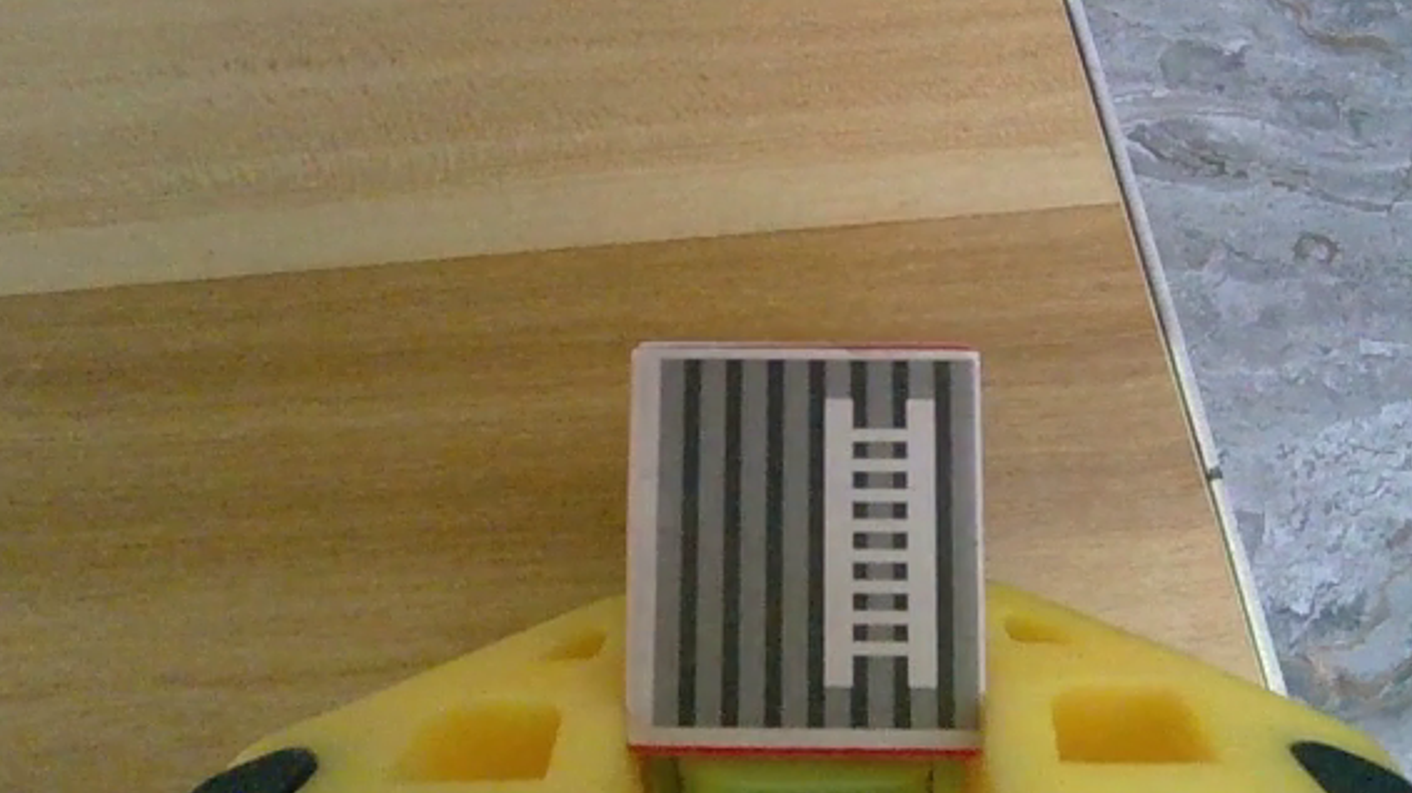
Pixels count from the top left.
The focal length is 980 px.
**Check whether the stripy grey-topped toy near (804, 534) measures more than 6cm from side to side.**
Nope.

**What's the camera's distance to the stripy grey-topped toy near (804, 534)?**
7.0cm.

